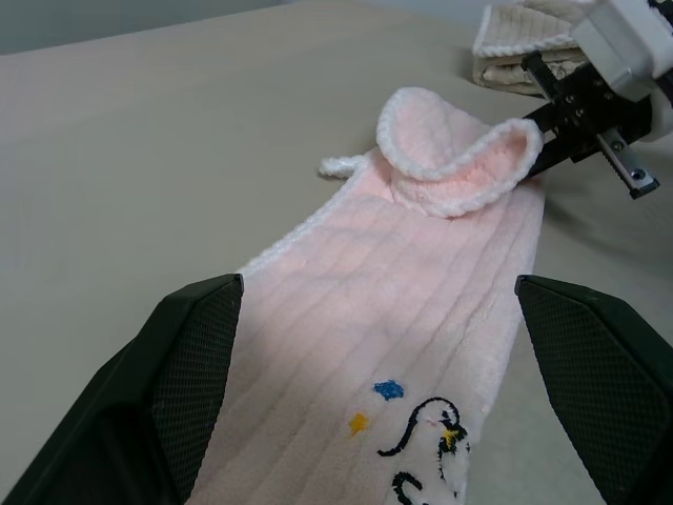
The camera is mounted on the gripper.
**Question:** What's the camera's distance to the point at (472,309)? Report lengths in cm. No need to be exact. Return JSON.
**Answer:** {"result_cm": 19}

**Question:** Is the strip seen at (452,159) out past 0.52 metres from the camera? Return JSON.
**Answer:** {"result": false}

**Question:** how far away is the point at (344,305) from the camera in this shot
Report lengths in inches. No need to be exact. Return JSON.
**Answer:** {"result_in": 7}

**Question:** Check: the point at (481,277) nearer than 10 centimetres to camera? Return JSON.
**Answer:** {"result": false}

